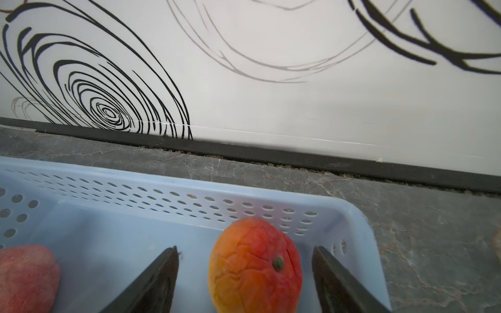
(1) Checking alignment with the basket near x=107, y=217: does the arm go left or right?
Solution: left
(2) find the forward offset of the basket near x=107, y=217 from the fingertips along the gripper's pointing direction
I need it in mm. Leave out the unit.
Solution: 88
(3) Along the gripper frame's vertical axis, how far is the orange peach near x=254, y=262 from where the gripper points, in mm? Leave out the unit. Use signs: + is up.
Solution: -4
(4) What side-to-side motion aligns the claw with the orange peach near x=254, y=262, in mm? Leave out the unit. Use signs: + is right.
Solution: 5
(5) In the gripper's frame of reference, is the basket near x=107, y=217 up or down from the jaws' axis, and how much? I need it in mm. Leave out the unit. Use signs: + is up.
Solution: -64
